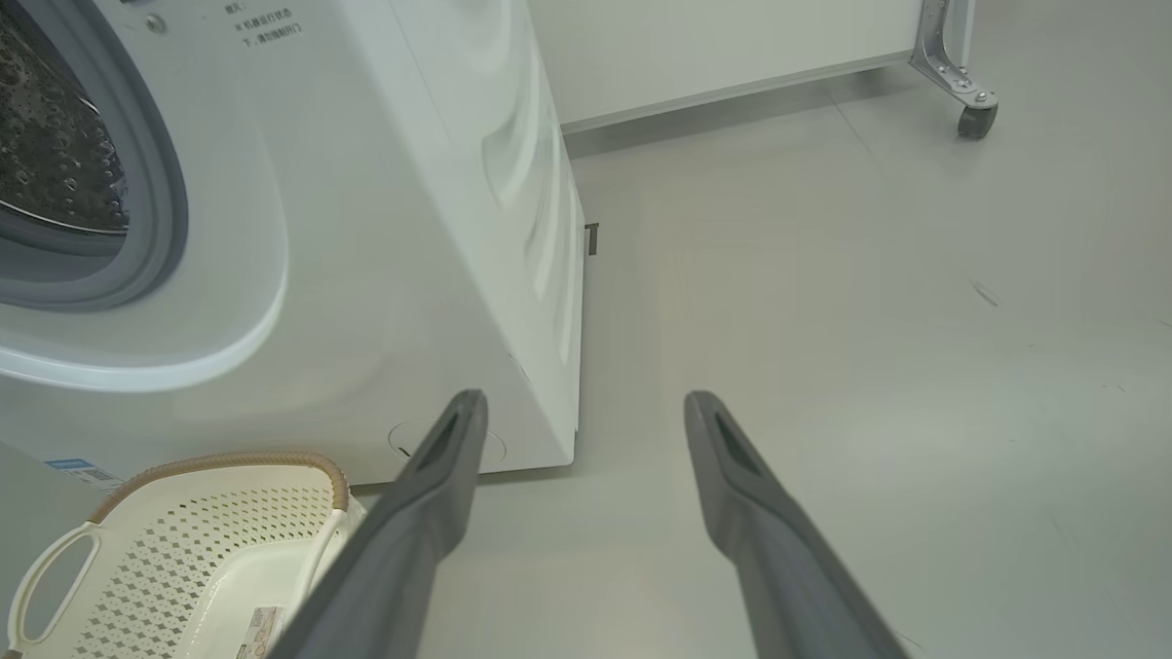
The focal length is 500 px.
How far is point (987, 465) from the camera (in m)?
0.44
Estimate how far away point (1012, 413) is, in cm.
46.3
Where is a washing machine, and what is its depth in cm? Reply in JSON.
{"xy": [249, 217], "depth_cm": 31.4}
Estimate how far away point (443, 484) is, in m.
0.09
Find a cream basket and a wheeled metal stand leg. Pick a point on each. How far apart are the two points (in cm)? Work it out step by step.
Cream basket: pixel (221, 533), depth ≈ 54.3 cm
Wheeled metal stand leg: pixel (933, 63), depth ≈ 76.0 cm
Gap in the image plane ≈ 116.3 cm
Depth gap = 76.0 − 54.3 = 21.7 cm
Total distance = √(gap in the image plane² + depth gap²) = √(116.3² + 21.7²) = 118.3 cm
